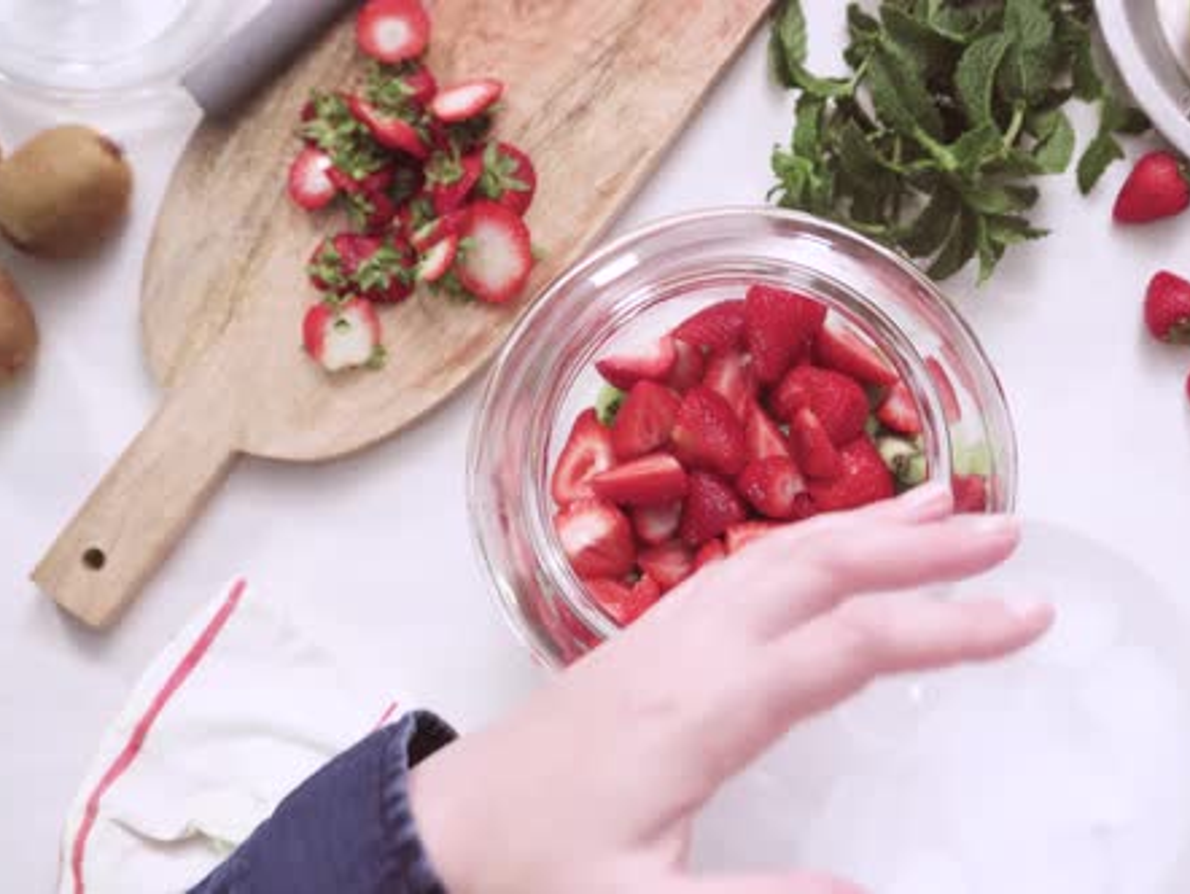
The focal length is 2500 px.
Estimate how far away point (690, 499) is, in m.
0.820
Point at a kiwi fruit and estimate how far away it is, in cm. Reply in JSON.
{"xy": [60, 192], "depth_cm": 84.6}
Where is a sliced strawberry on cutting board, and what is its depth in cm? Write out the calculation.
Location: (494, 254)
Opposite edges: (491, 203), (496, 302)
Span in the image = √((496 − 491)² + (302 − 203)²) = 99 px
Actual span ≈ 3.4 cm
Distance from the camera = focal length × actual span ÷ span in the image = 2500 × 3.4 ÷ 99 = 85.9 cm
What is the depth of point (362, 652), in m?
0.875
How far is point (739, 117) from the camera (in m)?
0.876
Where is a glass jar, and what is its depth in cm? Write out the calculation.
Location: (647, 311)
Opposite edges: (469, 467), (938, 294)
Span in the image = √((938 − 469)² + (467 − 294)²) = 500 px
Actual span ≈ 16.5 cm
Distance from the camera = focal length × actual span ÷ span in the image = 2500 × 16.5 ÷ 500 = 82.5 cm
